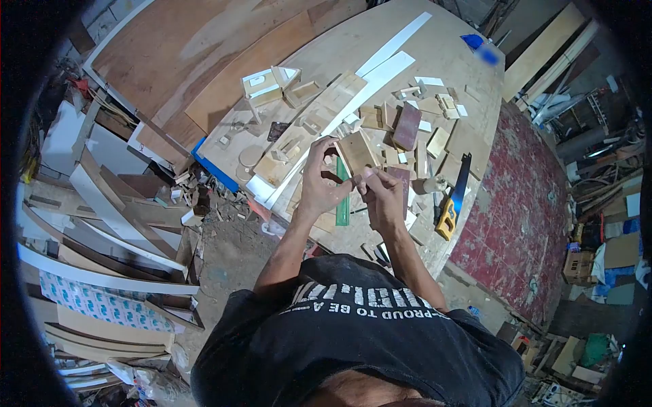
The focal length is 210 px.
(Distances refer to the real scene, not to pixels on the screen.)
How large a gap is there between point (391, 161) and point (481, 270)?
1.453m

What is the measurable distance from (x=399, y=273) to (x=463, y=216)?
2.016 ft

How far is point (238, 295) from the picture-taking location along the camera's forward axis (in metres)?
0.336

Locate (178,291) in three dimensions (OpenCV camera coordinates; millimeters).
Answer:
(-1265, 644, 1215)

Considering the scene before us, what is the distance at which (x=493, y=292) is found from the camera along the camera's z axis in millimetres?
1477

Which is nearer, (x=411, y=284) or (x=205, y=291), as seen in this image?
(x=411, y=284)

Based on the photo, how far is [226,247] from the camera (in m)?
1.397

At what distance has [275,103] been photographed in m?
0.782

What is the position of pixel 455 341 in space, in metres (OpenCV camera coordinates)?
(0.149, 0.165, 0.194)

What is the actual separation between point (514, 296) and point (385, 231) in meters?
2.361

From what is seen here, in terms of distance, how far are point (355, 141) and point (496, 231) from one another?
1.893 metres

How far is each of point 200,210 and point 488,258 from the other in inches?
96.68

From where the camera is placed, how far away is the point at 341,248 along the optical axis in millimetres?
740

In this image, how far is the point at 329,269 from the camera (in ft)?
1.355

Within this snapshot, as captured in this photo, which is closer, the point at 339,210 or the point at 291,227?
the point at 291,227

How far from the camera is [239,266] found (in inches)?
54.45

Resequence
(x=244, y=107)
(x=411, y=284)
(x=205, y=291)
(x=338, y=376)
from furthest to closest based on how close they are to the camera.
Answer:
(x=205, y=291)
(x=244, y=107)
(x=411, y=284)
(x=338, y=376)

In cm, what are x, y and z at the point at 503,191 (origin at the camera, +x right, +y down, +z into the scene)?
(165.6, -18.9, 159.9)

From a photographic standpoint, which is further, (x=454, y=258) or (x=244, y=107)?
(x=454, y=258)

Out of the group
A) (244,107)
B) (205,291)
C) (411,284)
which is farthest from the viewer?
(205,291)

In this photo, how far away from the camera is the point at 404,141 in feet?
2.518

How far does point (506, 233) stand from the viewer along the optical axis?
1.546m

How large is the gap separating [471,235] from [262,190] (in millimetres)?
1623
